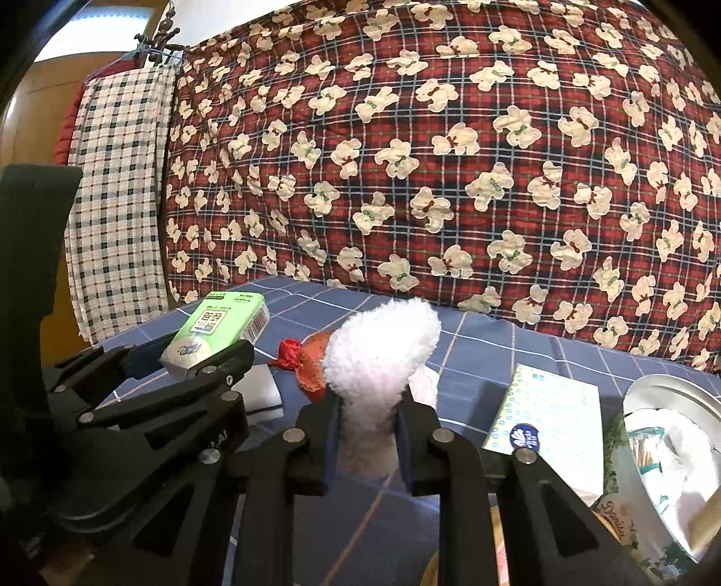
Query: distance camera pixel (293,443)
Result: ~0.073 m
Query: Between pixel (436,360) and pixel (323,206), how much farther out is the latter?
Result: ~0.167 m
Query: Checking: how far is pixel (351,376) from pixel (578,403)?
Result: ~0.196 m
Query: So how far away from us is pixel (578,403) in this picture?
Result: ~0.164 m
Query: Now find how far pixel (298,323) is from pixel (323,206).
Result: ~0.236 m
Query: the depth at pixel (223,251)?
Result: ~0.703 m
